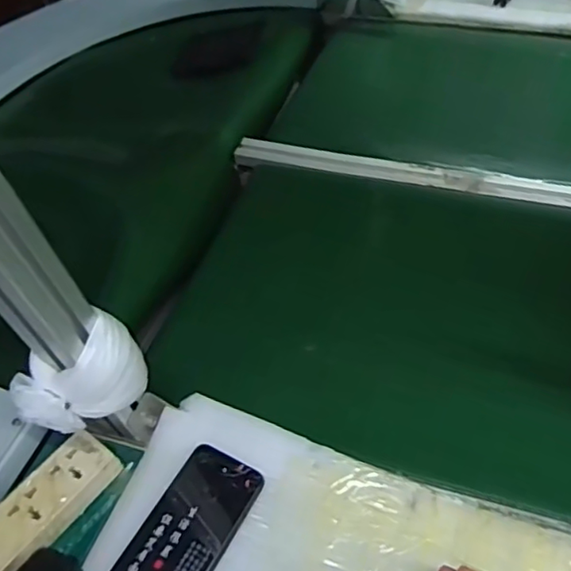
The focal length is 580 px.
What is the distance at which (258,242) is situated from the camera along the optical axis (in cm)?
81.4

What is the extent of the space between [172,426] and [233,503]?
9.9 centimetres

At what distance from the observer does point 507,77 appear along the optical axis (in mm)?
938

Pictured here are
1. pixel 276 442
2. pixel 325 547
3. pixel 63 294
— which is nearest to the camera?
pixel 63 294

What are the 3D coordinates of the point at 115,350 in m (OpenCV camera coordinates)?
(-0.136, 0.053, 0.488)

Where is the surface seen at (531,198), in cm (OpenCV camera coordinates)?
(32.7, -11.5, 74.4)

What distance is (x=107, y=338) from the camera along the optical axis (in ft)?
1.587

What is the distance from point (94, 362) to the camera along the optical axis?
474mm

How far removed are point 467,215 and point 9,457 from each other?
1.990 feet

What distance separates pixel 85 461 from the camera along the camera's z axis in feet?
1.841

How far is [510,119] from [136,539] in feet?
2.645

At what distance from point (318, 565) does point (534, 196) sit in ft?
1.739

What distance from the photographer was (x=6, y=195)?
15.03 inches

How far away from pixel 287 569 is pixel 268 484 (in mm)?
74

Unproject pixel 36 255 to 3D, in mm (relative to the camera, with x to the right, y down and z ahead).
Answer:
(-169, -21, 417)

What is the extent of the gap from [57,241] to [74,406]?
0.337 meters

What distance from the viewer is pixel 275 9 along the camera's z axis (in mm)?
1122

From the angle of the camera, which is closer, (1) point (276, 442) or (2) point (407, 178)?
(1) point (276, 442)

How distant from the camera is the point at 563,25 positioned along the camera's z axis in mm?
985

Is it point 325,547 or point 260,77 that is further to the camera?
point 260,77

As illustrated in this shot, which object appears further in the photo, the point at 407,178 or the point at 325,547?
the point at 407,178

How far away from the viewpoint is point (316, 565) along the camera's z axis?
0.493 meters

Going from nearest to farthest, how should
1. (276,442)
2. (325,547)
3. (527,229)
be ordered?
(325,547) → (276,442) → (527,229)
